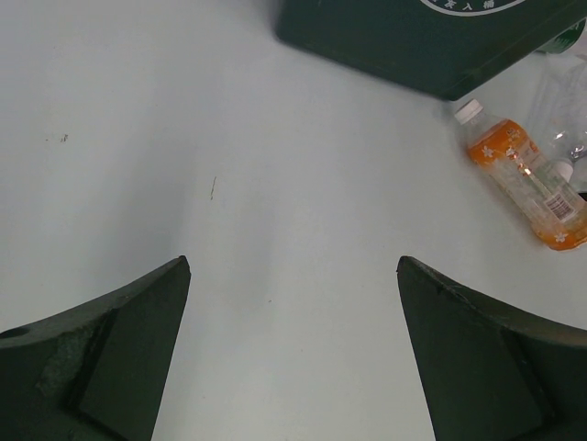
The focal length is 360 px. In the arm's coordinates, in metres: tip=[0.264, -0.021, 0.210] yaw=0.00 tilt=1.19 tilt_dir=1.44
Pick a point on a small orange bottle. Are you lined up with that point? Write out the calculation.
Small orange bottle: pixel (500, 146)
Going straight down, the gripper lands at: (232, 302)
Gap right in the image ≈ 0.298 m
Gap up in the image ≈ 0.179 m
Image right, in the arm's axes = (cos(yaw), sin(yaw)) = (cos(0.00), sin(0.00)) = (1.000, 0.000)
Image up, in the arm's axes = (-sin(yaw), cos(yaw)) = (0.000, 1.000)
Move = gap right × image right + gap up × image up = 0.298 × (1.000, 0.000) + 0.179 × (0.000, 1.000) = (0.298, 0.179) m
New position = tip + move = (0.264, -0.021) + (0.298, 0.179) = (0.562, 0.158) m
Distance to move = √(0.298² + 0.179²) = 0.348 m
Lined up (within 0.02 m)? 0.348 ≥ 0.02, so no
